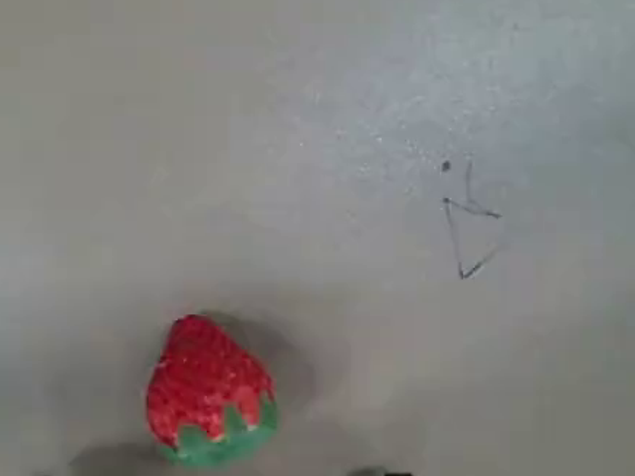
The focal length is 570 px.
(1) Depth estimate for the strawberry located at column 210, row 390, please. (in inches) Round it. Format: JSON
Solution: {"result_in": 5}
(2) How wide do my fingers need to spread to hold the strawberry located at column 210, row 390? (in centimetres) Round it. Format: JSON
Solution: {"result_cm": 3}
